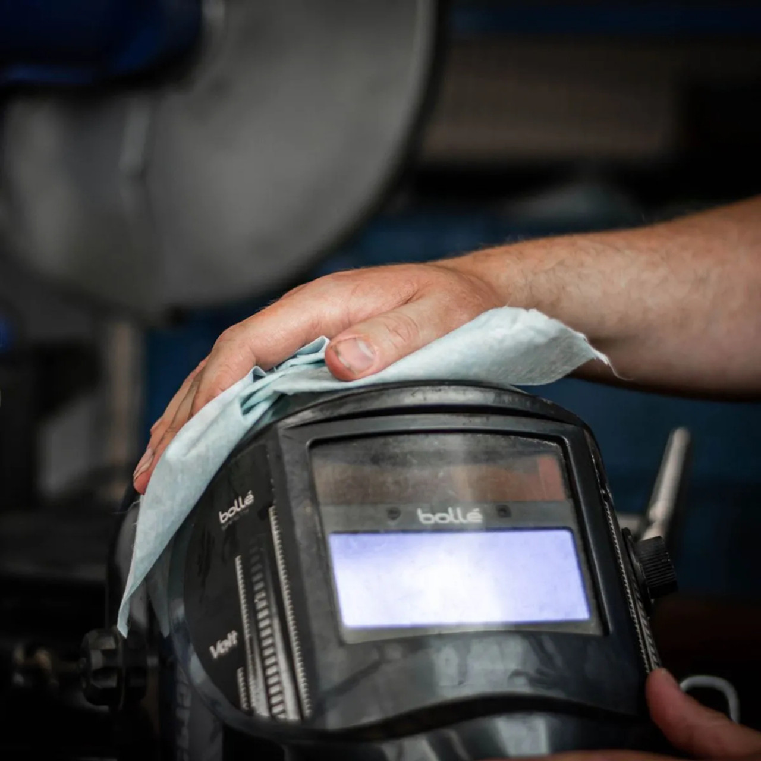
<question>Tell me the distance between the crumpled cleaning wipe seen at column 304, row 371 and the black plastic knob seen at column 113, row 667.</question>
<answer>~13.5 cm.</answer>
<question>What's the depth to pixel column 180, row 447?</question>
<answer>~61.8 cm.</answer>
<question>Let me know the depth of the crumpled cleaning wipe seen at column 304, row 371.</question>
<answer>~64.2 cm.</answer>
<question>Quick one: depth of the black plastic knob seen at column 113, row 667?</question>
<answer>~63.3 cm.</answer>
